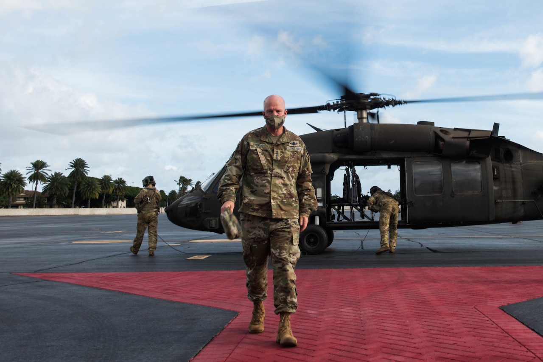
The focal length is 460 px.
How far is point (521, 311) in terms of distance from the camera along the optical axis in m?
4.49

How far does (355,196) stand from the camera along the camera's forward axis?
1173 centimetres

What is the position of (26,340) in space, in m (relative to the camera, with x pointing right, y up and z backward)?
(-2.03, -1.33, -3.82)

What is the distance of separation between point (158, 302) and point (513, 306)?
386 cm

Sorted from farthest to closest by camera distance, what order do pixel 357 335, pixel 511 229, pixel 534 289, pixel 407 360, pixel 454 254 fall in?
pixel 511 229 → pixel 454 254 → pixel 534 289 → pixel 357 335 → pixel 407 360

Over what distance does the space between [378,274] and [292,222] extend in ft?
12.9

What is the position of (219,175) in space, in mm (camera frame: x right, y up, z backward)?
(-1318, 129, -11664)

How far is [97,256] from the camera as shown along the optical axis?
10984 mm

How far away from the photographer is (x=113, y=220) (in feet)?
150

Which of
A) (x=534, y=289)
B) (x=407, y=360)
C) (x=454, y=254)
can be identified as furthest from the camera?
(x=454, y=254)

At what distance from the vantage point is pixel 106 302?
5.40 metres

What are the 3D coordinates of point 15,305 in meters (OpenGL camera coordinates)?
(-2.93, -1.43, -5.27)

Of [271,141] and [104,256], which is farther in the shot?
[104,256]

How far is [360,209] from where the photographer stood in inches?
471

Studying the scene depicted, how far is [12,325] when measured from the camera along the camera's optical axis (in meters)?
4.37

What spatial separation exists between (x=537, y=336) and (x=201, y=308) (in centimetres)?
317

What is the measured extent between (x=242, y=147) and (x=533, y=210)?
9.65 m

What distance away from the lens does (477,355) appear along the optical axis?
10.6ft

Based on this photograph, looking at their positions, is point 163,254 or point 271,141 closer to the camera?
point 271,141

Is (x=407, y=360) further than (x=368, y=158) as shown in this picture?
No

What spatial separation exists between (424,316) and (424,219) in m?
6.80

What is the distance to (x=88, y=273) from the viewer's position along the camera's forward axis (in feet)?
26.0

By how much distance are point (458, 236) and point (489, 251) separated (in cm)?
596
